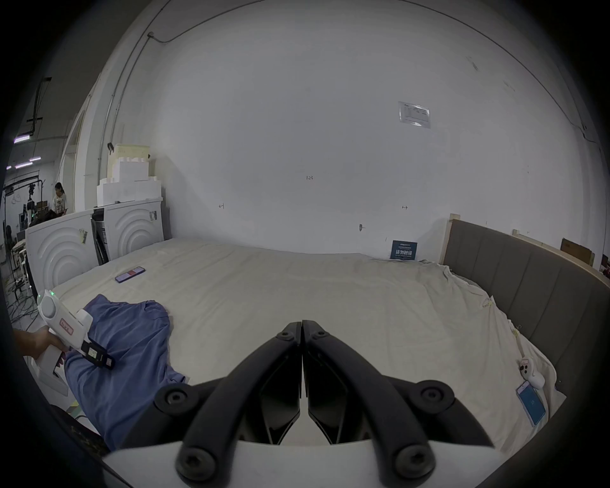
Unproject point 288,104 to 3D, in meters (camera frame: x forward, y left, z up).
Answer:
(0.949, 0.108, 0.921)

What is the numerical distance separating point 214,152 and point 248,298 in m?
1.13

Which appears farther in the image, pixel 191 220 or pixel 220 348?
pixel 191 220

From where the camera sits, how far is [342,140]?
3.183ft

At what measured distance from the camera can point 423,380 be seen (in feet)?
0.87

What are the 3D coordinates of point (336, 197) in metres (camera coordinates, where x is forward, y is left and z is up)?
(1.069, -0.192, 0.288)

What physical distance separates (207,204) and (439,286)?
1.55m

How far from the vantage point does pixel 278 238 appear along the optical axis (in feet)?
3.94

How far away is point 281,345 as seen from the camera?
0.08m

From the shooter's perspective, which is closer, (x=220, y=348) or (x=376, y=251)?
(x=220, y=348)

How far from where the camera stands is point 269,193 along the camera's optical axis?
113.4cm

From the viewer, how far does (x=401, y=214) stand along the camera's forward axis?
102.2 centimetres

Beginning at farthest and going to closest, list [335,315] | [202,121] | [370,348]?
[202,121], [335,315], [370,348]

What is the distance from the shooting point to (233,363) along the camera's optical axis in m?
0.32

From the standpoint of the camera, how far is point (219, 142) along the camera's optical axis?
1.09m

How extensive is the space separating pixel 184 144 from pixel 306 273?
144.9cm

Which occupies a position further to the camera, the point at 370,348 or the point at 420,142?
the point at 420,142

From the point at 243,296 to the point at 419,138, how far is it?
1.30 meters

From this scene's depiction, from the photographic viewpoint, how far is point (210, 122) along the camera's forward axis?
1057mm

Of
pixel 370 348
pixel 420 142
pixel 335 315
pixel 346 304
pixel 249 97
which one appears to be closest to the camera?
pixel 370 348

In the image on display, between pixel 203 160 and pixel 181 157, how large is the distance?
10.69 inches

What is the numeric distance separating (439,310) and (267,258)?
842mm

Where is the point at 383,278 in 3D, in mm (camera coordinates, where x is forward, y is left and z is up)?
(754, -349, -154)
